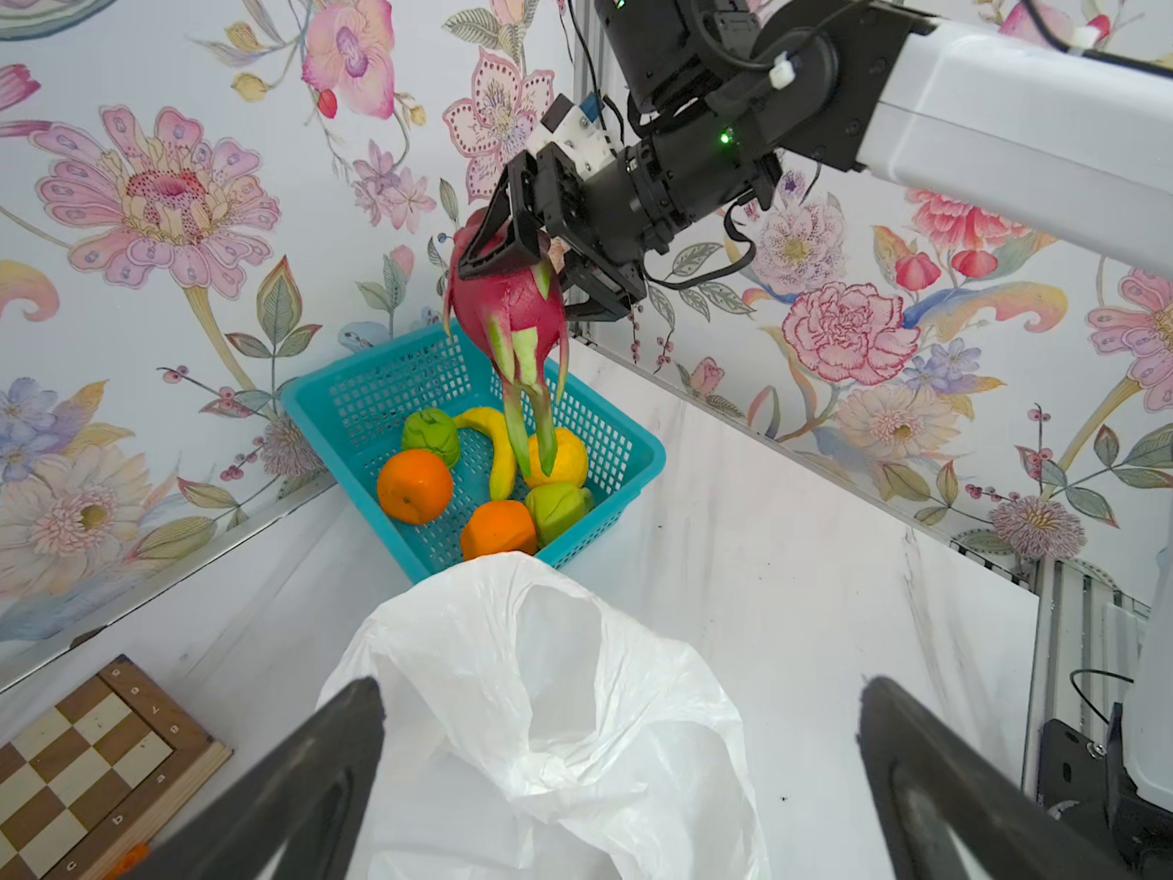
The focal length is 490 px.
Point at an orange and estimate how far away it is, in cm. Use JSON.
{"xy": [416, 478], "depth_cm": 51.2}
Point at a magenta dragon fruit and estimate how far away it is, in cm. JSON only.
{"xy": [509, 309], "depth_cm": 35.0}
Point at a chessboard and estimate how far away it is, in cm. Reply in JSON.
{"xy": [103, 768], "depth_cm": 34.9}
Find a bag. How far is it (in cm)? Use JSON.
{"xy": [563, 759], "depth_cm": 28.1}
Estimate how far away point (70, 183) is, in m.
0.356
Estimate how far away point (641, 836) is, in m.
0.286
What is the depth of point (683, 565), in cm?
54.4
